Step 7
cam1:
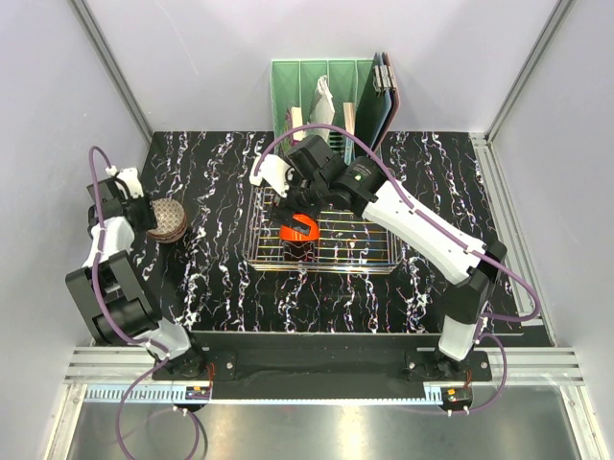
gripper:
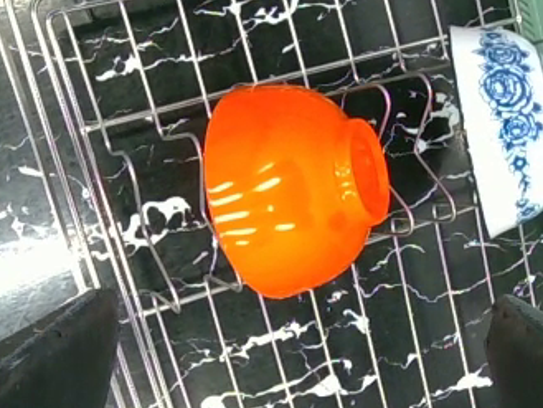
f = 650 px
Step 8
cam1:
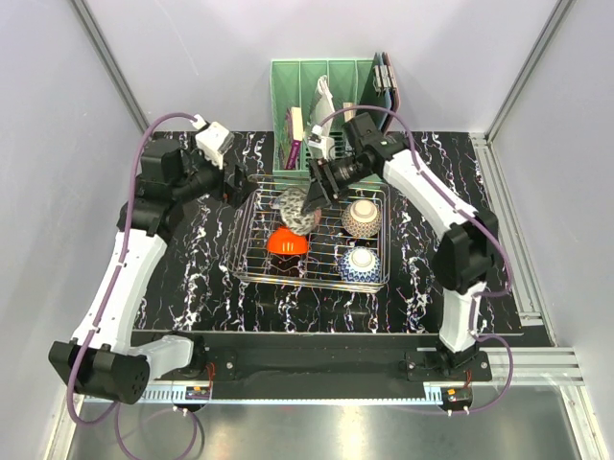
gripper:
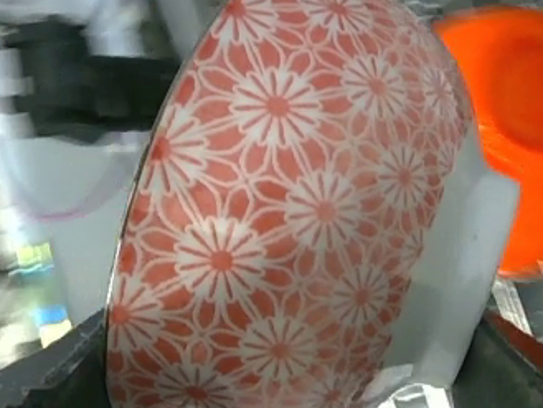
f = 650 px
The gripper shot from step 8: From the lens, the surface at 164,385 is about 107 mm away.
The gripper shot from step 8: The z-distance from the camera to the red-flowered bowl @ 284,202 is 100 mm.
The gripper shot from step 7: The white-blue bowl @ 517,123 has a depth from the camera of 299 mm.
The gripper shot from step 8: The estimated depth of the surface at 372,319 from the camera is 108 mm.
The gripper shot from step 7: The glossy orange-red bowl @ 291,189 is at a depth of 292 mm.
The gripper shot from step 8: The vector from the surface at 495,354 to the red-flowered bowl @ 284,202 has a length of 48 mm.
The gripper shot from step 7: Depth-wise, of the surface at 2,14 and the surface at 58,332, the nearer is the surface at 58,332.
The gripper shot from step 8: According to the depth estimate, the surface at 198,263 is 100 mm from the camera.
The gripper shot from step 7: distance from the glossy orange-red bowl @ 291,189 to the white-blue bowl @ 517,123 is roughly 111 mm
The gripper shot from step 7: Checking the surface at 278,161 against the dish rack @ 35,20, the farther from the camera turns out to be the dish rack @ 35,20.
